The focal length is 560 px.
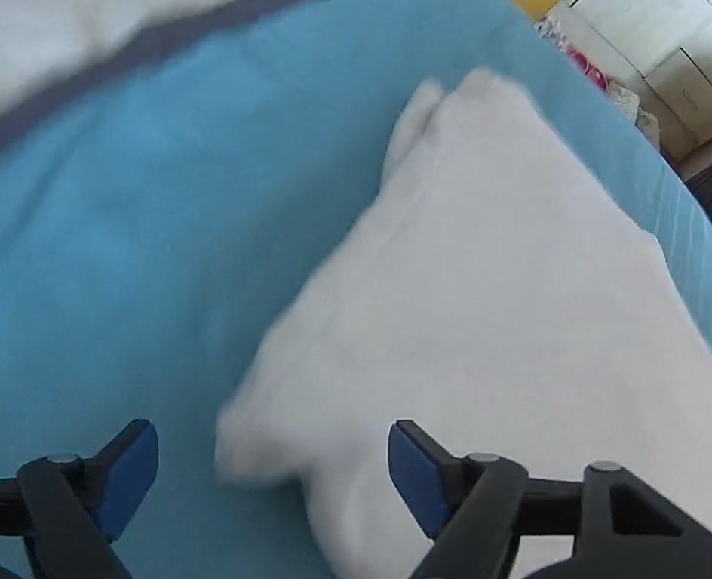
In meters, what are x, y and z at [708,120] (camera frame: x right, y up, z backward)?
(1.304, 0.600, -1.684)

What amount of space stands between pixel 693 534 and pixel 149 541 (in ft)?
0.569

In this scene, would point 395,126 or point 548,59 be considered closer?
point 395,126

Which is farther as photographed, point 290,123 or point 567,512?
point 290,123

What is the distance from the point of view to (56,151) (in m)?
0.217

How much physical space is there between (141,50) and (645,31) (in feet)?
6.036

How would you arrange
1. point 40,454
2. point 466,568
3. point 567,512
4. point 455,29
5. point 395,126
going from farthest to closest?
point 455,29 → point 395,126 → point 40,454 → point 567,512 → point 466,568

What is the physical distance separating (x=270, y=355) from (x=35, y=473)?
136mm

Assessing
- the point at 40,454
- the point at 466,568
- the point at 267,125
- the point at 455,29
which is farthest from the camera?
the point at 455,29

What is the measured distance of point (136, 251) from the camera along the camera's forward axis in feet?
0.725

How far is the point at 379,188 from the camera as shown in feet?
1.011

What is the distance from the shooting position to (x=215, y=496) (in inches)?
7.79

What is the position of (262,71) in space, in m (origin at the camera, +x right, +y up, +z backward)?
(-0.051, 0.125, -0.302)

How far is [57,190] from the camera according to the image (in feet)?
0.693

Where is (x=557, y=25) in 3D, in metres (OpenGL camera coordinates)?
(0.661, 0.817, -1.554)

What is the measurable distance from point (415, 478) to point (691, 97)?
206.4 cm

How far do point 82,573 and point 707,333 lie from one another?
0.529 metres

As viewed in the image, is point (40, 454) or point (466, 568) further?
point (40, 454)

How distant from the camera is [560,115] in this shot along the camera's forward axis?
467mm

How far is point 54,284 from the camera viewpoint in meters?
0.196

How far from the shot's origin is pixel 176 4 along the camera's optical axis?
0.293 metres

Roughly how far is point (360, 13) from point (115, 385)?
12.48 inches

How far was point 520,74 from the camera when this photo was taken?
46.4cm
